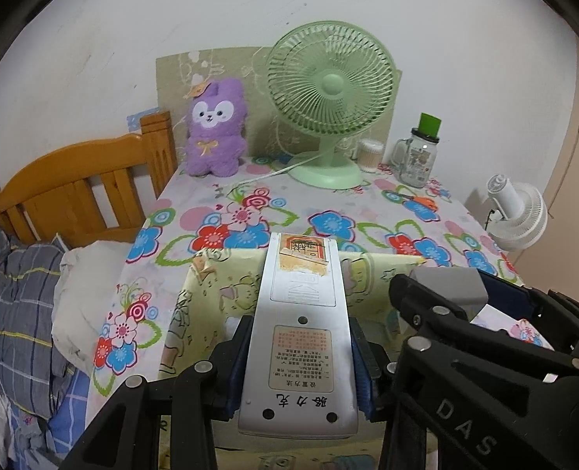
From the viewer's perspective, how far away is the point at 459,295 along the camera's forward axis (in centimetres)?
9.7

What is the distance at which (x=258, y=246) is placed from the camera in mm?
333

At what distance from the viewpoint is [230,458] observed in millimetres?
81

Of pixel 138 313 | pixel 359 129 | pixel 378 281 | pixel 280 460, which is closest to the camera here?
pixel 280 460

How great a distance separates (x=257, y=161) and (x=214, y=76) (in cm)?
24.3

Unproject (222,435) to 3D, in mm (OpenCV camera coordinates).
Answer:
(-55, 154, 133)

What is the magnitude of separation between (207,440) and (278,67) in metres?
0.420

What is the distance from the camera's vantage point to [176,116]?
487 millimetres

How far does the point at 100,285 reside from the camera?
32.4 cm

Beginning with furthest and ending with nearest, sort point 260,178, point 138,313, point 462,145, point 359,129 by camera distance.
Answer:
point 462,145 → point 260,178 → point 359,129 → point 138,313

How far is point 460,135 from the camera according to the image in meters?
0.584

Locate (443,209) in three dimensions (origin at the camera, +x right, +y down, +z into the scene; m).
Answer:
(0.353, -0.069, 0.471)

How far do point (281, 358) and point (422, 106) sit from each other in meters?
0.715

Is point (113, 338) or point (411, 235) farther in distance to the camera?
point (411, 235)

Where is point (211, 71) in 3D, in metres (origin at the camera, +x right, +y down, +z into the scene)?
(-0.179, -0.380, 0.436)

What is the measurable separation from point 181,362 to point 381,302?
0.185 metres

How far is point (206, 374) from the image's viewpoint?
0.066m

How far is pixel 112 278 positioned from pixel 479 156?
1.101m

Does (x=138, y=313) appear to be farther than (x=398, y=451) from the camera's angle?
Yes

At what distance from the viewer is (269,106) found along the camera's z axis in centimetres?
51.4

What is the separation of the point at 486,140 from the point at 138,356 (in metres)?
1.052

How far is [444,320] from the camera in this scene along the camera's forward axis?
70 millimetres
